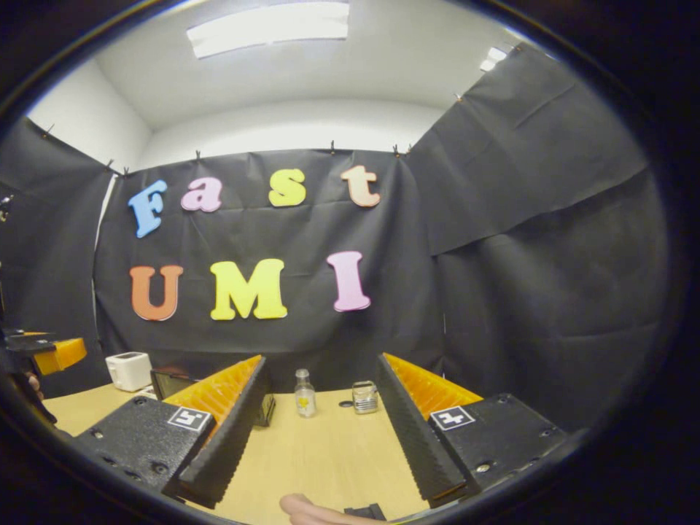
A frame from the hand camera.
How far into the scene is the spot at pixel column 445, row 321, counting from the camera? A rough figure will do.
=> 1074 millimeters
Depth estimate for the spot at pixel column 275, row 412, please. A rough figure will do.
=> 610 millimeters
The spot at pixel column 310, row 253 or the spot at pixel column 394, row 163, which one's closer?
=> The spot at pixel column 310, row 253
